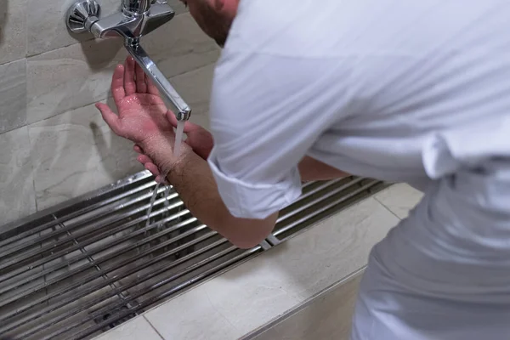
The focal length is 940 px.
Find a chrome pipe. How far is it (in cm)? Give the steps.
Pixel: (158, 79)
Edge pixels: (127, 39), (189, 118)
Span in pixels = √((189 - 127)² + (118 - 39)²) = 100 px
True span ≈ 17.9 cm
Depth = focal length × true span / span in pixels = 940 × 17.9 / 100 = 168.3 cm
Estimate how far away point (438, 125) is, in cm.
121.6
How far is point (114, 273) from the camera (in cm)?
186.0
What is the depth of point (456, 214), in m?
1.24
